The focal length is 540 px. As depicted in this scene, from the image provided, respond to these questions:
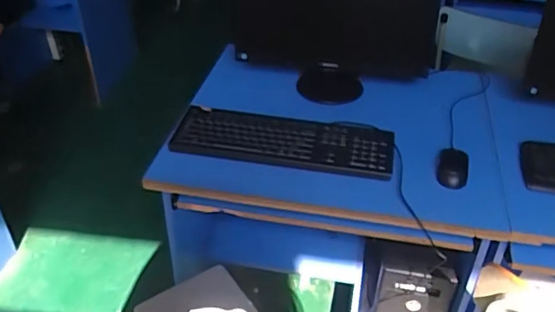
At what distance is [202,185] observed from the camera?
106.8cm

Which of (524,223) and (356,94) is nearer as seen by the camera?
(524,223)

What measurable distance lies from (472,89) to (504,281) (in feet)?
2.08

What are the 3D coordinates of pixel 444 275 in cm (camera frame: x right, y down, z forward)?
(38.6, 27.8, 123.1)

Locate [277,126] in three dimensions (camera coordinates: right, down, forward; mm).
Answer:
(0, -65, 1209)

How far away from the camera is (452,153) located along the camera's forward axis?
115.6 centimetres

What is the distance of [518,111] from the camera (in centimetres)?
135.4

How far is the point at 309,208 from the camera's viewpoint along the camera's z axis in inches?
41.04

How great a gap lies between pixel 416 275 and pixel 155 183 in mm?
633

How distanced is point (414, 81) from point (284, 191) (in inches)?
22.08

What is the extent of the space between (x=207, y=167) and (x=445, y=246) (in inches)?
20.82

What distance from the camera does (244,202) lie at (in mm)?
1075

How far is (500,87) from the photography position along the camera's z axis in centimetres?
138.3

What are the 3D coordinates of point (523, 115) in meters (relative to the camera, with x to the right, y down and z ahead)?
(0.633, -0.103, 1.347)

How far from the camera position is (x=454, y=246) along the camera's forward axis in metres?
1.12

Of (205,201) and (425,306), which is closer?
(205,201)

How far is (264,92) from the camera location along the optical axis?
137.7cm

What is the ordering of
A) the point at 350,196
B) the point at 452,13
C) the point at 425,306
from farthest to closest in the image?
1. the point at 452,13
2. the point at 425,306
3. the point at 350,196

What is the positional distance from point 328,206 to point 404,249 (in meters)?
0.28

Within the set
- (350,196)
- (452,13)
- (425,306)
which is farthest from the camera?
(452,13)

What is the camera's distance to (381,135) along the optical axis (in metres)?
1.19

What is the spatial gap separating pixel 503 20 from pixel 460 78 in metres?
0.88
